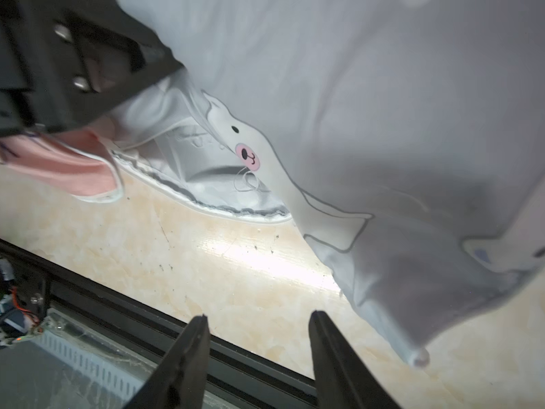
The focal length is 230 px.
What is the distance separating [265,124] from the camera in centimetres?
13.0

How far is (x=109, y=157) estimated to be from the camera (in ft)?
0.830

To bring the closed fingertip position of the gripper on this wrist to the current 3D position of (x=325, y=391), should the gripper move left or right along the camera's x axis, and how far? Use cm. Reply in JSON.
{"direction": "right", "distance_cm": 2.3}

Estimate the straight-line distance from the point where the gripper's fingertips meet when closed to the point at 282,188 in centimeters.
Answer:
7.5

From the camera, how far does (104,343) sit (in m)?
0.305

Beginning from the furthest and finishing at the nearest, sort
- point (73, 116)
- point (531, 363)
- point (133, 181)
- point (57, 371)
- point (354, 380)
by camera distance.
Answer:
point (57, 371), point (133, 181), point (531, 363), point (73, 116), point (354, 380)

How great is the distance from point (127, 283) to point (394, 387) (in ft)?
1.029

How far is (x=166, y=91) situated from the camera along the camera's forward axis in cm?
18.2

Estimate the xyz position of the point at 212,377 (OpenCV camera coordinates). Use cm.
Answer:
(-6.9, 18.3, 26.0)

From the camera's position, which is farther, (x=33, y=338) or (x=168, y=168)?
(x=33, y=338)

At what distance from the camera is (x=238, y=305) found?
0.814 ft

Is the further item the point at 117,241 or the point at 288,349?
the point at 117,241

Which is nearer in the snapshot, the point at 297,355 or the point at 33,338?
the point at 297,355

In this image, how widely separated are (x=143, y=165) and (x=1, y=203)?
1.028 ft

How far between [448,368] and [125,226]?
0.359m

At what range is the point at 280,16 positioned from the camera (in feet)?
0.339

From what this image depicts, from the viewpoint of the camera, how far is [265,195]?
0.222 m

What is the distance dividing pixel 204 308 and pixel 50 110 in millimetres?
218

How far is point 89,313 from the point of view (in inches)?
12.56

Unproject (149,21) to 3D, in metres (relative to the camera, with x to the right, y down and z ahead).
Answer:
(-0.077, -0.106, 0.137)

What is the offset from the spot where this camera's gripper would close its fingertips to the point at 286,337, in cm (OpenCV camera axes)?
(1.8, 7.6, 13.8)

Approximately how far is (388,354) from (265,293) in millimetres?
119

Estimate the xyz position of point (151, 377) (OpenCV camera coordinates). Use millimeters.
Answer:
(-36, 48, 67)

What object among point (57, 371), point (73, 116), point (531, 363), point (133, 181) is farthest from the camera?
point (57, 371)

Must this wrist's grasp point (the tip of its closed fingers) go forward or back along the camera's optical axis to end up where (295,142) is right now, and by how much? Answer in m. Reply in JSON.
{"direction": "forward", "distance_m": 0.030}

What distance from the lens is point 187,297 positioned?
26.7 centimetres

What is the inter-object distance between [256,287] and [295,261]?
0.051 metres
